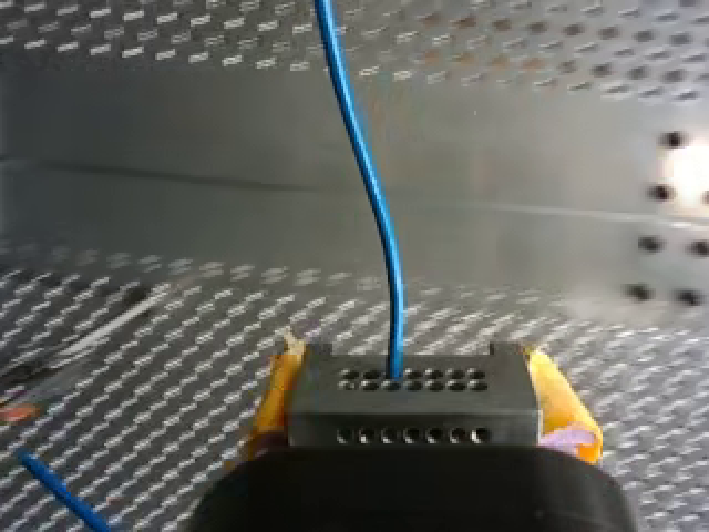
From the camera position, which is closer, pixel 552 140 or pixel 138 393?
pixel 552 140

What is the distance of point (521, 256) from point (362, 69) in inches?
5.68

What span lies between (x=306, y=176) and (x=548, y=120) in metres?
0.145

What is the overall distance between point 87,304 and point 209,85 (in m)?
0.162

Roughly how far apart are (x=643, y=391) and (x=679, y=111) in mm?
170

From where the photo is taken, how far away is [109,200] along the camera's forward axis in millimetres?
426

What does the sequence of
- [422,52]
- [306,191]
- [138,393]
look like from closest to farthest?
[422,52] < [306,191] < [138,393]

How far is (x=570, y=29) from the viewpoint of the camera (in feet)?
1.207

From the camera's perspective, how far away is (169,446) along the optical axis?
18.06 inches

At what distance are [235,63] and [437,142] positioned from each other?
126mm

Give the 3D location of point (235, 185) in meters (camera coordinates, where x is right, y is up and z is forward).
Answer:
(-0.072, 0.049, 0.413)

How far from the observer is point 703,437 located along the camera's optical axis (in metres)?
0.408

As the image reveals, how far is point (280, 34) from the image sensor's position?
0.391 metres

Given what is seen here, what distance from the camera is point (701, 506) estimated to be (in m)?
0.417

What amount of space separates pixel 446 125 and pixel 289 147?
0.094 meters

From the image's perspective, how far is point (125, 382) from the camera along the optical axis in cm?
45.1

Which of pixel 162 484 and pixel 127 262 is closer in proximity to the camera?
pixel 127 262

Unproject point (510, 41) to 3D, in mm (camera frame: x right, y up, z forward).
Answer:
(88, 126, 373)

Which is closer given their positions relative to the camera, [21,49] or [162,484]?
[21,49]

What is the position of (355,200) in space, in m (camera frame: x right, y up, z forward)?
(0.001, 0.040, 0.405)

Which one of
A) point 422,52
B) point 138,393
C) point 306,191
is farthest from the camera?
point 138,393

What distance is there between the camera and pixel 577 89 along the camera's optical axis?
1.228ft

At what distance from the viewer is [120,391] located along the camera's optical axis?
453 mm
